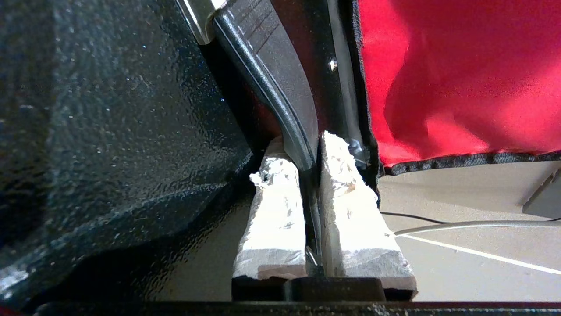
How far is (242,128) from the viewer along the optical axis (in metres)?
0.128

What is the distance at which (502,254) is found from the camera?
507mm

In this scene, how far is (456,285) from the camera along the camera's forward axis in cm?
53.9

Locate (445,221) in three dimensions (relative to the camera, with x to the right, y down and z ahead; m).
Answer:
(0.300, 0.115, 0.513)

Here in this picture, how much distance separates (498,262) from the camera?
0.521 m

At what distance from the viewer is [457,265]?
549mm

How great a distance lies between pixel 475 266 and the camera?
1.751 feet

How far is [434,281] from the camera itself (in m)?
0.554

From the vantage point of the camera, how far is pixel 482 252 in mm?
536

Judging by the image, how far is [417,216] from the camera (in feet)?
1.787
